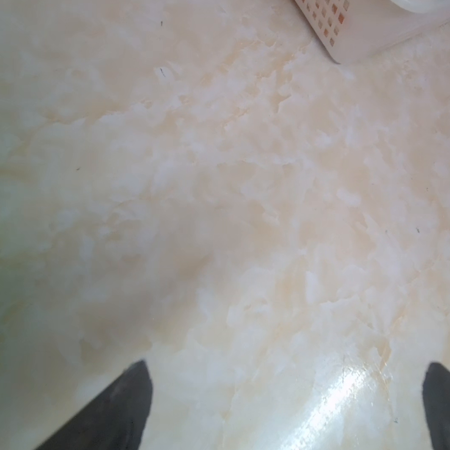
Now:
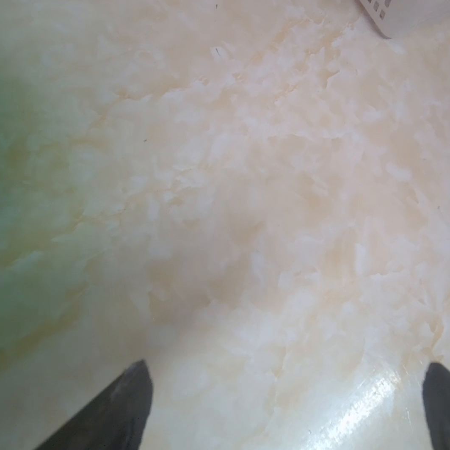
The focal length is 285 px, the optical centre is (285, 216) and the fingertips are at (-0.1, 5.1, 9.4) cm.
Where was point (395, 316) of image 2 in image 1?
[345, 343]
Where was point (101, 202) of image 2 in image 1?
[23, 241]
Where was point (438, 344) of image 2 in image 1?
[385, 367]
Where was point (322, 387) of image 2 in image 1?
[272, 424]
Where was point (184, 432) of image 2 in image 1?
out of view
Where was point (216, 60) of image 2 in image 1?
[161, 81]
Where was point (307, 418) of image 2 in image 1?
out of view
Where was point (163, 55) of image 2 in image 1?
[99, 74]
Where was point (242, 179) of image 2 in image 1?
[188, 209]
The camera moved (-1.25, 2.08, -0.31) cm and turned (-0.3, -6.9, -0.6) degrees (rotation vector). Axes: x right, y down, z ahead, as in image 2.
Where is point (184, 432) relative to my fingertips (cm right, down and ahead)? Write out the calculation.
In image 1: out of view, so can't triangulate
Depth ≈ 17.4 cm
Right of the camera ≈ -6.2 cm
Down from the camera ≈ 12.3 cm
Offset = (right, down, depth) - fingertips = (-6.2, 12.3, 17.4) - (-0.1, 5.1, 9.4) = (-6.1, 7.2, 8.0) cm
Between the fingers? no
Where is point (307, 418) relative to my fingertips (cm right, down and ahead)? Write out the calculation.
In image 1: out of view, so can't triangulate
Depth ≈ 19.2 cm
Right of the camera ≈ 1.5 cm
Down from the camera ≈ 12.8 cm
Offset = (right, down, depth) - fingertips = (1.5, 12.8, 19.2) - (-0.1, 5.1, 9.4) = (1.6, 7.7, 9.8) cm
Between the fingers? no
